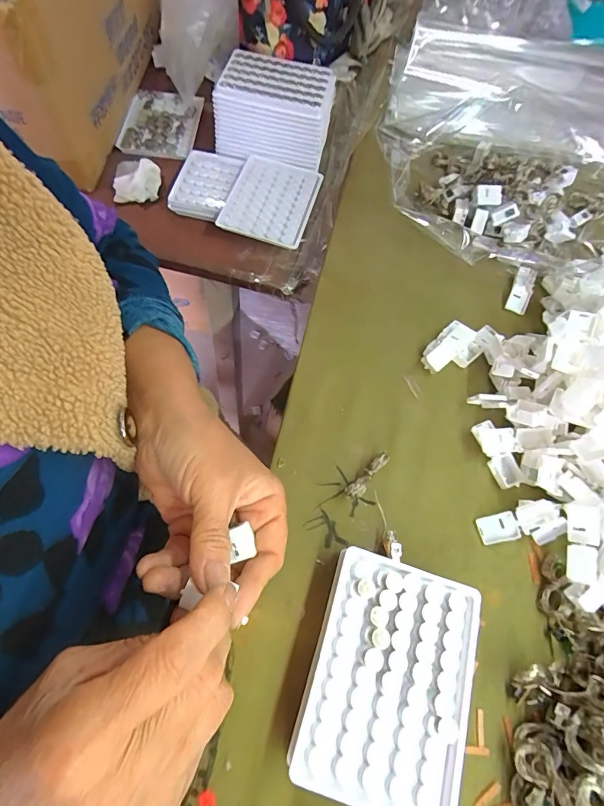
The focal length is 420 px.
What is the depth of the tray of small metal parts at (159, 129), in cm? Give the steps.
Edge pixels: (124, 119), (197, 130)
Real size ≈ 9.7 cm
Size in pixels = √((197 − 124)² + (130 − 119)²) = 74 px
Distance from the camera = focal length × real size ÷ size in pixels = 420 × 9.7 ÷ 74 = 55.1 cm
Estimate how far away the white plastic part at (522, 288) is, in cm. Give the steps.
Edge pixels: (529, 267), (513, 313)
Real size ≈ 5.0 cm
Size in pixels = √((529 − 513)² + (313 − 267)²) = 49 px
Distance from the camera = focal length × real size ÷ size in pixels = 420 × 5.0 ÷ 49 = 42.9 cm
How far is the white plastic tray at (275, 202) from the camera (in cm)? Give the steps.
Edge pixels: (231, 189), (310, 216)
Real size ≈ 9.7 cm
Size in pixels = √((310 − 231)² + (216 − 189)²) = 83 px
Distance from the camera = focal length × real size ÷ size in pixels = 420 × 9.7 ÷ 83 = 49.1 cm
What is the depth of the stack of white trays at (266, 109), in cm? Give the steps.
Edge pixels: (212, 95), (329, 121)
Real size ≈ 14.6 cm
Size in pixels = √((329 − 212)² + (121 − 95)²) = 120 px
Distance from the camera = focal length × real size ÷ size in pixels = 420 × 14.6 ÷ 120 = 51.1 cm
